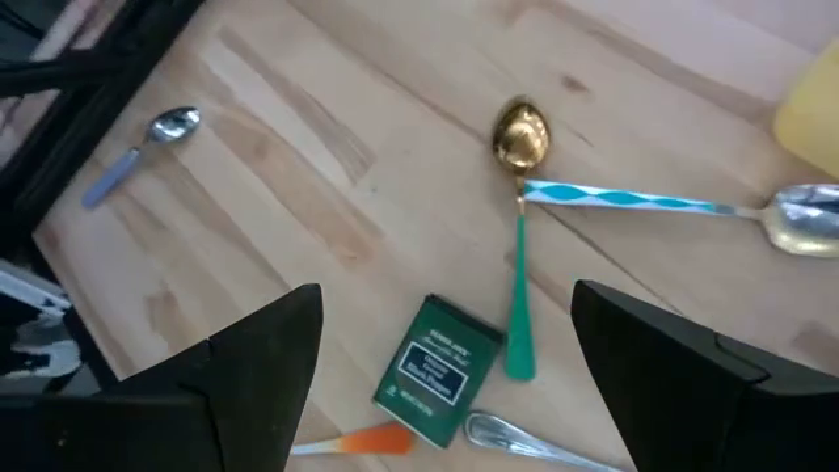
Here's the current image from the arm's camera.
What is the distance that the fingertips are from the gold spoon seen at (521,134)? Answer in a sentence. The Euclidean distance from the gripper fingertips to the gold spoon seen at (521,134) is 22.3 cm.
